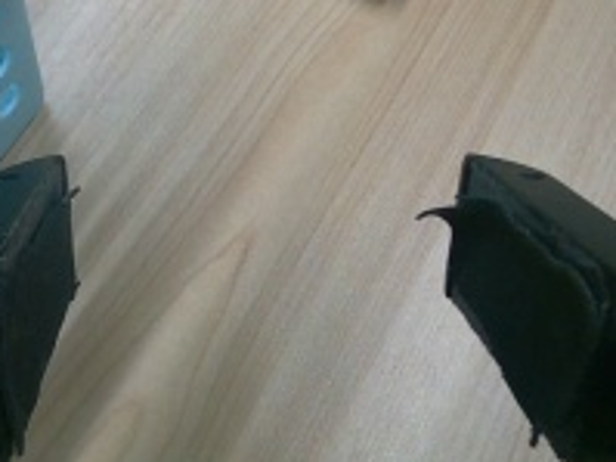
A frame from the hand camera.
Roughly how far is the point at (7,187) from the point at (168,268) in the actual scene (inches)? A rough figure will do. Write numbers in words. three inches
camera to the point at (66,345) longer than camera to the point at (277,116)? no
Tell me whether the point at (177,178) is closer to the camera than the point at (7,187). no
